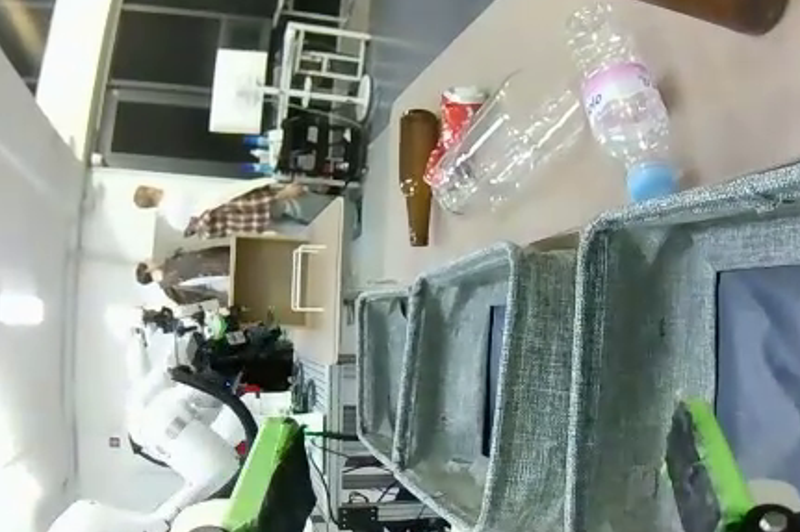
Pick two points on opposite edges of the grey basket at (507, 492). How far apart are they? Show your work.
Physical size ~ 21.8 cm
Edge pixels: (479, 531), (492, 248)
Apparent size = sqrt((492 - 479)**2 + (531 - 248)**2) = 283 px
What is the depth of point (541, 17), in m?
0.667
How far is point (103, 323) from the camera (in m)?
4.896
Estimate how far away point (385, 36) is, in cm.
497.2
